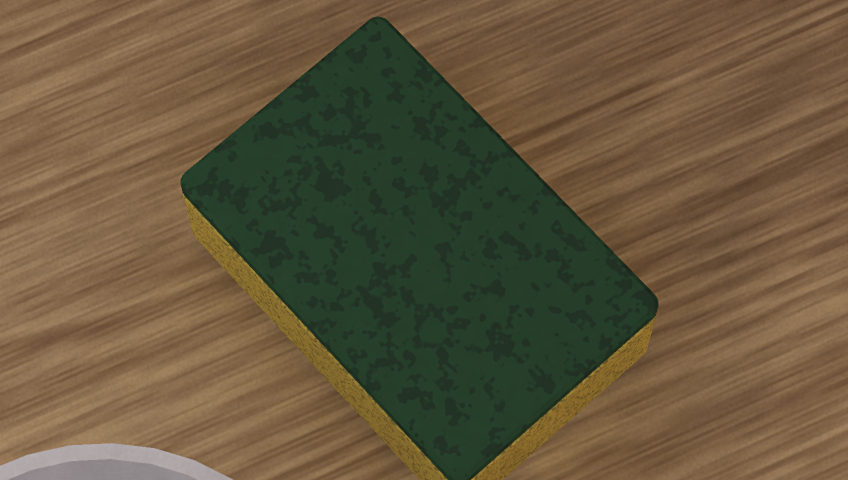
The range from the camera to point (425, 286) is 59.5 centimetres.
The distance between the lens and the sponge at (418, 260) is 59.7 centimetres.
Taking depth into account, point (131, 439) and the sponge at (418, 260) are 7.9 centimetres apart.
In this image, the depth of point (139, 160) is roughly 64.2 centimetres.
